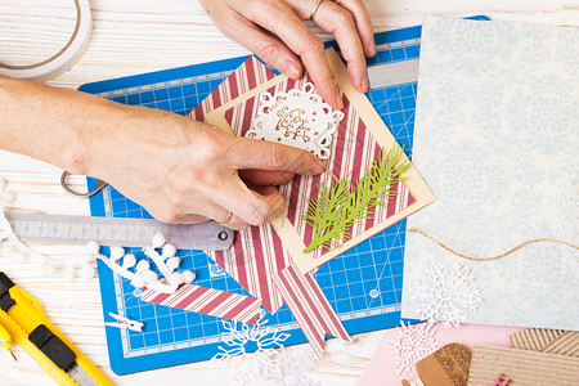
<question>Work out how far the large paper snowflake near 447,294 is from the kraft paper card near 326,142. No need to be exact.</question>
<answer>6 in</answer>
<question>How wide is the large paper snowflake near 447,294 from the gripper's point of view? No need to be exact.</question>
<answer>2 in</answer>
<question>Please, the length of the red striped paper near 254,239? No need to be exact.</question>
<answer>7 in</answer>
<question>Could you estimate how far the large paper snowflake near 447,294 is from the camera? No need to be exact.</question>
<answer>22 in</answer>
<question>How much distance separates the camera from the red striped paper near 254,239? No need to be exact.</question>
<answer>23 in</answer>
